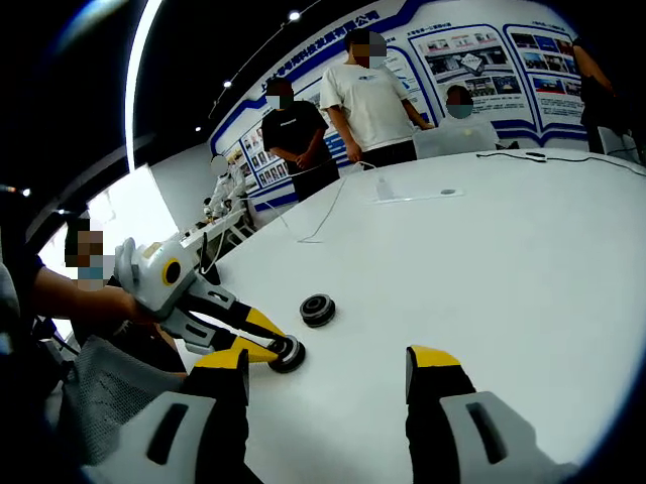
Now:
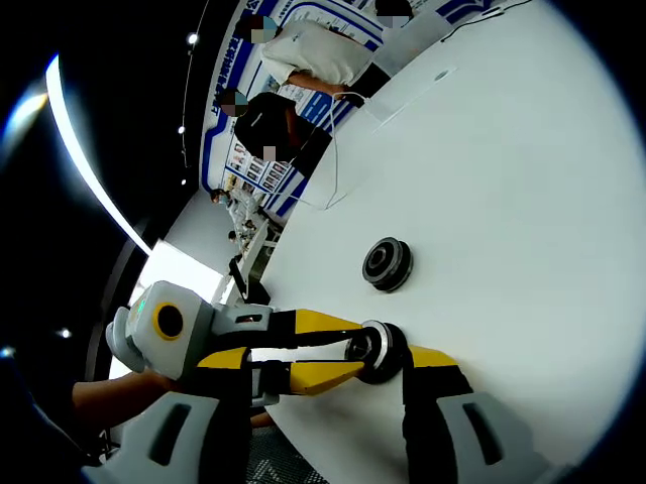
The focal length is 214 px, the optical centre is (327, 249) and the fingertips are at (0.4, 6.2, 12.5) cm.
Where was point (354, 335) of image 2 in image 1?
[278, 339]
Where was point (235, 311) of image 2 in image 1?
[210, 286]
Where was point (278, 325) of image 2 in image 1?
[235, 310]
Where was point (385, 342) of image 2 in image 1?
[293, 351]
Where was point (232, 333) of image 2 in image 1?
[203, 299]
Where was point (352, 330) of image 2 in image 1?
[279, 335]
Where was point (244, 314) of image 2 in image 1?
[216, 291]
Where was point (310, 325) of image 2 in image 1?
[256, 320]
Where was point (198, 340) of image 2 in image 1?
[179, 292]
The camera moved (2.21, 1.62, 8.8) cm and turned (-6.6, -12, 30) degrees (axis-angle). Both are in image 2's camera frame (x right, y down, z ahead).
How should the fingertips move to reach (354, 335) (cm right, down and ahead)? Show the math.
In image 1: (278, 339)
Lens distortion: too large to triangulate
Depth by eye ≈ 13.6 cm
Right of the camera ≈ 1.9 cm
Down from the camera ≈ 5.8 cm
Offset = (right, down, depth) - fingertips = (1.9, 5.8, 13.6) - (0.4, 6.2, 12.5) = (1.5, -0.4, 1.1) cm
If I closed now, would that point be between the fingertips? maybe
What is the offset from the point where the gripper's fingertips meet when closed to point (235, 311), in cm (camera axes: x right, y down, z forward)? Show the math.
In image 1: (210, 286)
Lens distortion: large, but it mostly cancels out here
With the camera's turn undone = (210, 286) rotated by (6.6, 12, -30) degrees = (287, 298)
Disparity in x = 287 - 235 = 52 px
Pixels from centre = 287 - 327 = -40 px
Depth = (focal length · move right - pixels from centre · move ahead) / disparity = (214 · 2.21 - (-40) · 8.8) / 52 = (472.94 - (-352)) / 52 = 824.94 / 52 = 15.9 cm
Right of the camera ≈ -7.5 cm
Down from the camera ≈ 5.0 cm
Offset = (right, down, depth) - fingertips = (-7.5, 5.0, 15.9) - (0.4, 6.2, 12.5) = (-7.9, -1.2, 3.4) cm
If I closed now, would that point be between the fingertips? no
